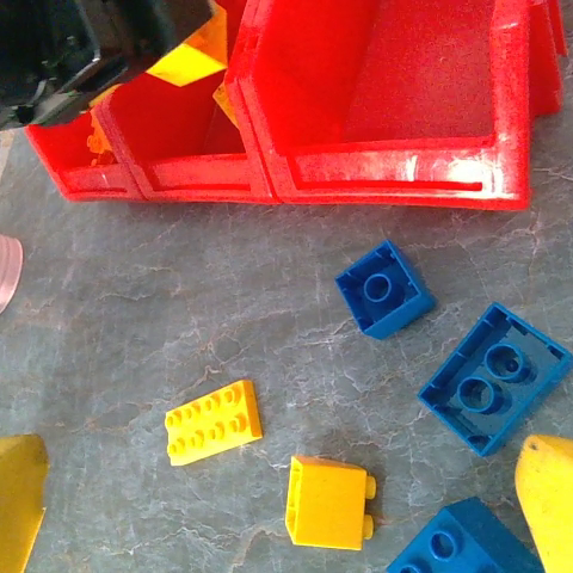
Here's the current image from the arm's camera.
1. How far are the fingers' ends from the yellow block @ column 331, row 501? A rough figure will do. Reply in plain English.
The yellow block @ column 331, row 501 is located 12 cm from the end effector's fingertips.
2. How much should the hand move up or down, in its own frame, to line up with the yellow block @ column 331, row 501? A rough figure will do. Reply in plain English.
For the arm to point straight at the yellow block @ column 331, row 501, its up/down shift in the end effector's frame is 9 cm down.
